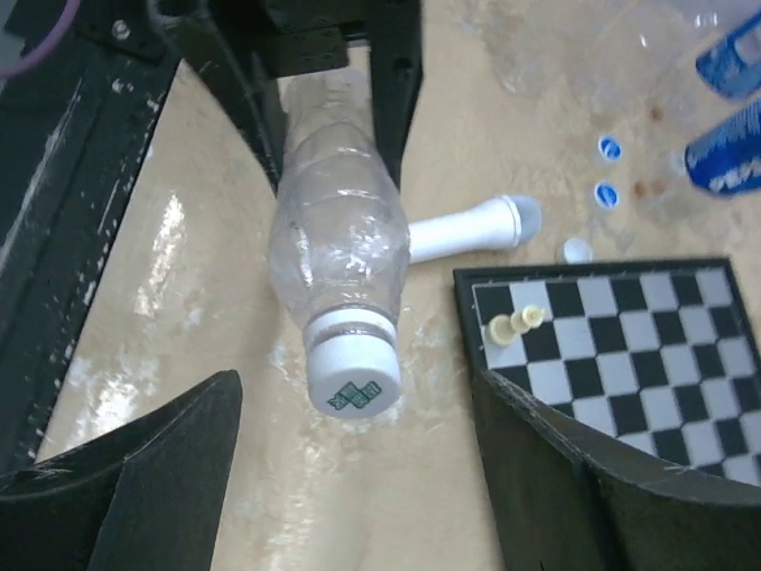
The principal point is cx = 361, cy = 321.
Input: Estimate the camera-relative 3D coordinates of the bottle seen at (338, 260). Units: mm. Axes: x right, y up, z backward.
Output: (-8, 21, -176)
